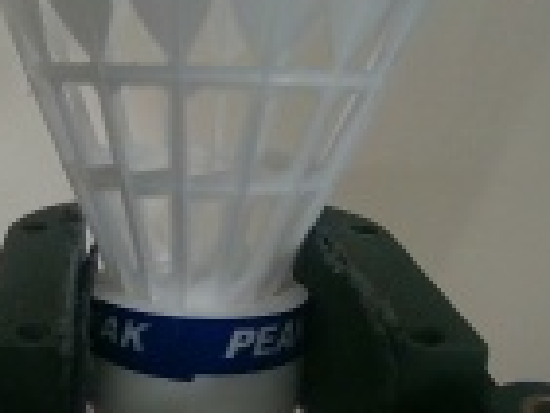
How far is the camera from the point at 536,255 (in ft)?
0.462

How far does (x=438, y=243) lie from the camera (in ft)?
0.554

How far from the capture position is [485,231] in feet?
0.511

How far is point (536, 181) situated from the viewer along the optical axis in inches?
5.73

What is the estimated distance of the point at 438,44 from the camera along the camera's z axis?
152 mm

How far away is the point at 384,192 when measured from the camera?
0.184 metres

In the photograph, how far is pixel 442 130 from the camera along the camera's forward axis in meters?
0.163
